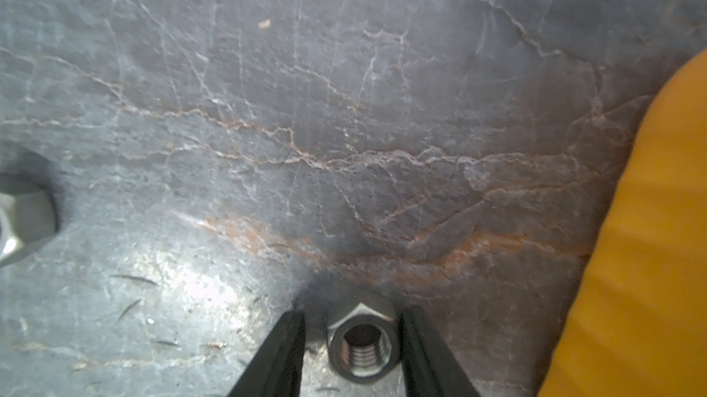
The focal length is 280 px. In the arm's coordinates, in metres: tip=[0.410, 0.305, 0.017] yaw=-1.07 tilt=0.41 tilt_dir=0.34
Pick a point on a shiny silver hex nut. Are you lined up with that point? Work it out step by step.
Shiny silver hex nut: at (362, 319)
Where the gripper would land: (354, 333)
Error right in the image ≈ 0.002 m
Error up in the image ≈ 0.008 m
Image right, in the arm's axes = (cos(yaw), sin(yaw)) = (cos(-1.07), sin(-1.07)) = (0.480, -0.877)
Image up, in the arm's axes = (-sin(yaw), cos(yaw)) = (0.877, 0.480)
Move = error right × image right + error up × image up = 0.002 × (0.480, -0.877) + 0.008 × (0.877, 0.480) = (0.008, 0.002) m
New position = tip + move = (0.410, 0.305) + (0.008, 0.002) = (0.418, 0.307) m
Length of the move = √(0.008² + 0.002²) = 0.008 m
Lined up (within 0.02 m)? 0.008 < 0.02, so yes
